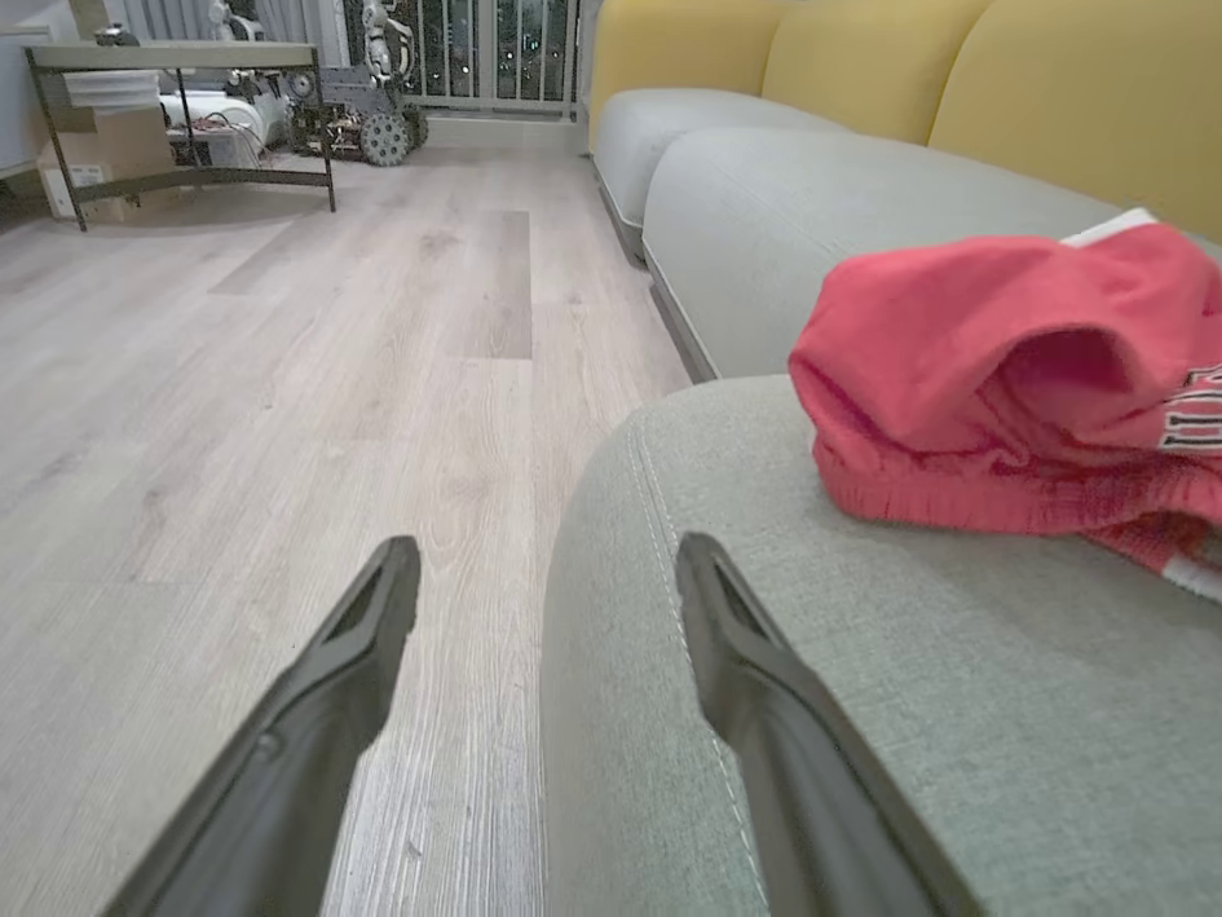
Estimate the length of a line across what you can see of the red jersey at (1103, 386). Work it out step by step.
True size ≈ 10.8 cm
Opposite edges: (1068, 534), (1142, 223)
Size in pixels = √((1142 − 1068)² + (534 − 223)²) = 320 px
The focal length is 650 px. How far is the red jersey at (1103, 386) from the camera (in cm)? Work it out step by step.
Distance = focal length × true size ÷ size in pixels = 650 × 10.8 ÷ 320 = 21.9 cm
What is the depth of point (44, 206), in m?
2.158
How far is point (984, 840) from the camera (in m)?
0.159
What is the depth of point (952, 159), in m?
1.088
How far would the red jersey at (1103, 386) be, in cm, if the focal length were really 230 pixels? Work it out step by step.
Distance = focal length × true size ÷ size in pixels = 230 × 10.8 ÷ 320 = 7.8 cm
